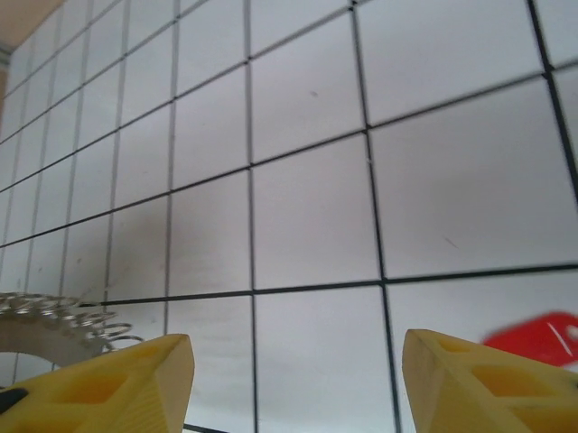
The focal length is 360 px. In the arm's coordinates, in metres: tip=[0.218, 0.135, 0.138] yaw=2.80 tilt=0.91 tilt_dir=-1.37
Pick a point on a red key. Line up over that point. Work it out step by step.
Red key: at (546, 338)
Spot straight below the gripper: (426, 333)
Gap right in the picture ≈ 0.054 m
Gap up in the picture ≈ -0.003 m
Picture right, in the arm's axes = (cos(yaw), sin(yaw)) = (cos(2.80), sin(2.80)) = (-0.942, 0.335)
Picture up, in the arm's axes = (-sin(yaw), cos(yaw)) = (-0.335, -0.942)
Move = gap right × picture right + gap up × picture up = 0.054 × (-0.942, 0.335) + (-0.003) × (-0.335, -0.942) = (-0.050, 0.021) m
Goal = tip + move = (0.218, 0.135) + (-0.050, 0.021) = (0.168, 0.156) m
Length of the move = √((-0.050)² + 0.021²) = 0.054 m
Lined up before the move (within 0.02 m)? 0.054 ≥ 0.02, so no
